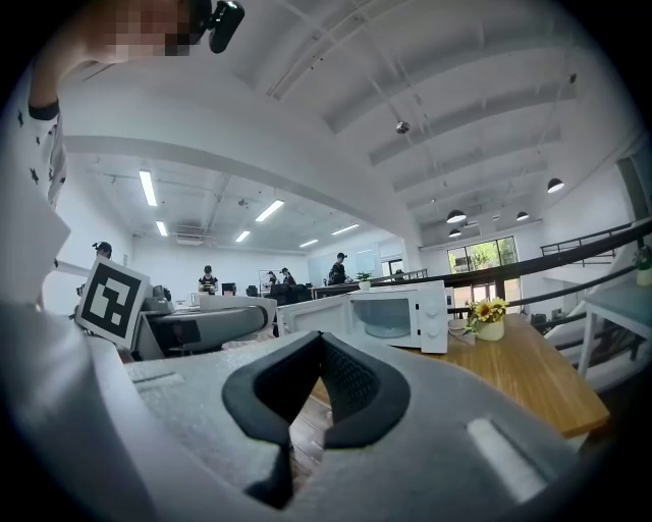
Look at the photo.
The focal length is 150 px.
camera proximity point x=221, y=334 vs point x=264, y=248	point x=221, y=334
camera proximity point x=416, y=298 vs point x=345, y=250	point x=416, y=298
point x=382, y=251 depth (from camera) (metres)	5.42
